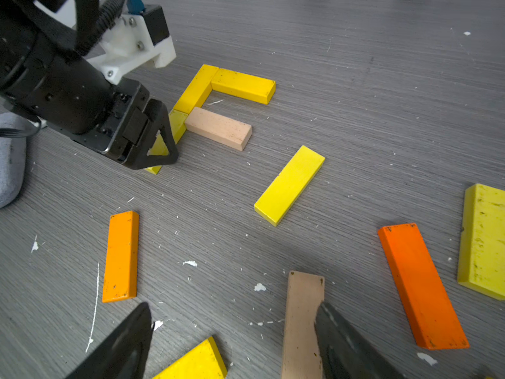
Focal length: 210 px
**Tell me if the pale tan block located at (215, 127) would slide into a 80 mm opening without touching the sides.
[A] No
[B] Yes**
B

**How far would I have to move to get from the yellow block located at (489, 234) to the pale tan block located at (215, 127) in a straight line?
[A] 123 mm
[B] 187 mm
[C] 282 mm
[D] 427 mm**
C

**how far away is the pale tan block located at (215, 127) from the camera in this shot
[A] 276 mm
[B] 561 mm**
A

